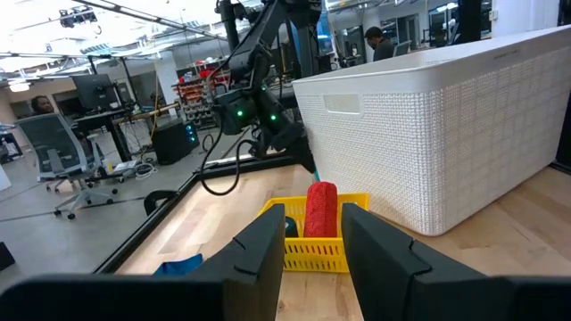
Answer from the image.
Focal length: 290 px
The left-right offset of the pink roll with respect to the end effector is 3.4 centimetres to the right.
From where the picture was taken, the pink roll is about 36.9 centimetres away.
